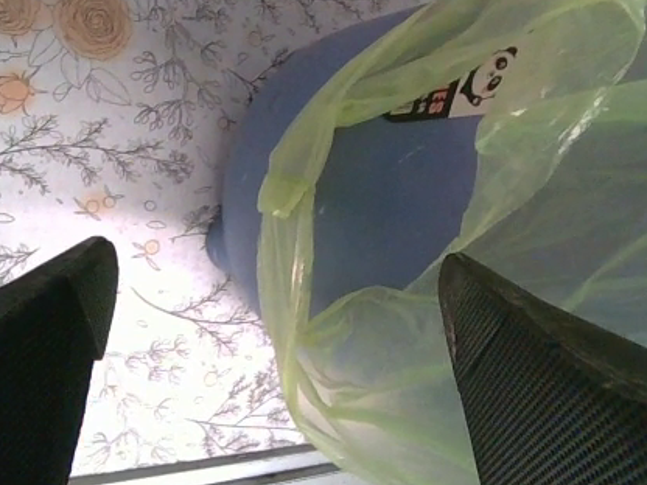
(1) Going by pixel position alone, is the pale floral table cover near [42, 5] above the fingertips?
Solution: Yes
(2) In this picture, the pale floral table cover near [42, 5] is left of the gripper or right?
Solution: Left
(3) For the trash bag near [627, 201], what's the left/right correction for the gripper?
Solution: Right 9.2cm
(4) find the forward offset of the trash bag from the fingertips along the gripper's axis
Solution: 1.7cm
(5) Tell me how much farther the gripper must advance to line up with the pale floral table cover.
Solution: 16.3cm
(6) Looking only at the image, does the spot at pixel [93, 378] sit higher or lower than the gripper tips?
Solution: Lower
